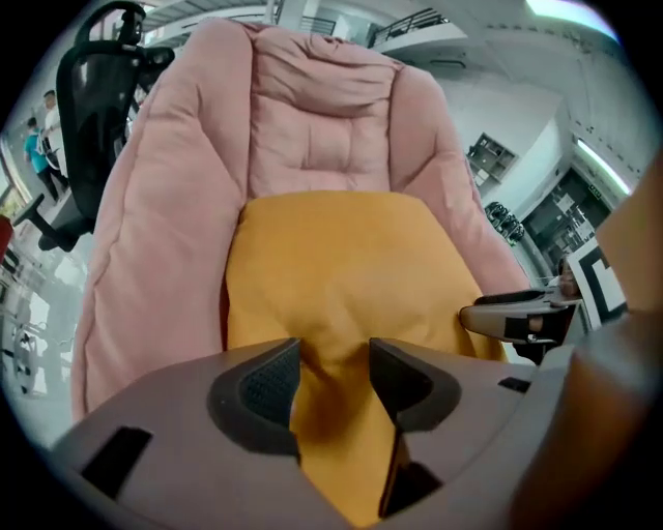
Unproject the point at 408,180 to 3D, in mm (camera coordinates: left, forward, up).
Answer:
(-198, 362, 219)

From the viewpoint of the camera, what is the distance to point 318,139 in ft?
0.968

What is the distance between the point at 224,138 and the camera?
0.574ft

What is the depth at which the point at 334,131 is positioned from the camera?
0.301 meters

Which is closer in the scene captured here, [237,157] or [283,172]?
[237,157]

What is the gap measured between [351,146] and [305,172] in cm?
13.2

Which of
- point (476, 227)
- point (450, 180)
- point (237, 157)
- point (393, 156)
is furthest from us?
point (393, 156)

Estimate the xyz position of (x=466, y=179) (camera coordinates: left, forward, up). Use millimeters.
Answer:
(-308, 270, 195)

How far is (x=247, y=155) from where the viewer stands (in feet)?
0.775

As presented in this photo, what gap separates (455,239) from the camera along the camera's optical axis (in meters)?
0.266

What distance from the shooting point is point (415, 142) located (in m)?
0.309

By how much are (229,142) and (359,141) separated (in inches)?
11.36

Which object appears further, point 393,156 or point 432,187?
point 393,156

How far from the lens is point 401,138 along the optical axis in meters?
0.321

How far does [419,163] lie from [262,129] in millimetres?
371

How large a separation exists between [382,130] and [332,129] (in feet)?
0.459

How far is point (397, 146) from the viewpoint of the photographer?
0.335 m

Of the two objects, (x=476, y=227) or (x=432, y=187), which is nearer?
(x=476, y=227)

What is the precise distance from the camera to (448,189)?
0.276 meters

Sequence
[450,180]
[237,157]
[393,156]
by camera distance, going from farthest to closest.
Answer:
[393,156] → [450,180] → [237,157]

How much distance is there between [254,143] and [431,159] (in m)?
0.407

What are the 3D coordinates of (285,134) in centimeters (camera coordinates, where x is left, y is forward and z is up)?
(9.9, 25.9, 26.6)

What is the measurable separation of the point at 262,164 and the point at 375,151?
0.272 metres
